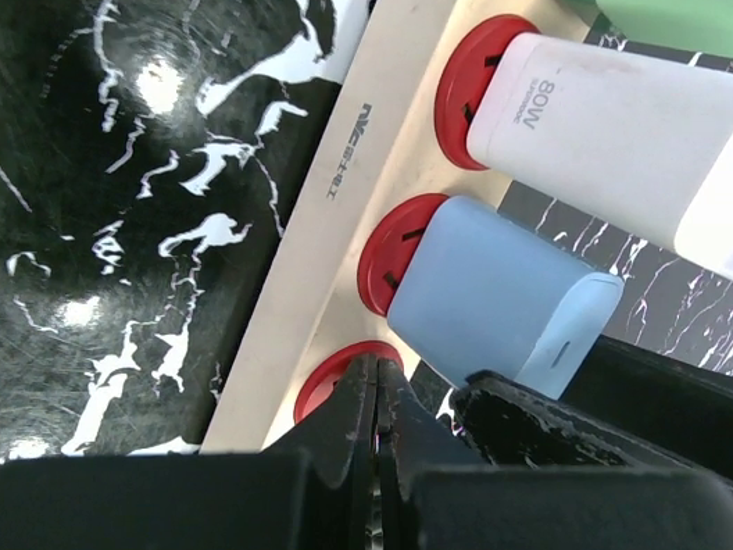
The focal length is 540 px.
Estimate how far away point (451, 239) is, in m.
0.131
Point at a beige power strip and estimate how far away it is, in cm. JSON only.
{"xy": [308, 314], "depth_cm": 14.1}
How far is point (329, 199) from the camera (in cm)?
13.9
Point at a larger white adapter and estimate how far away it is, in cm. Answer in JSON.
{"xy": [697, 160], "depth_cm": 9.3}
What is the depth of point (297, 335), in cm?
14.4
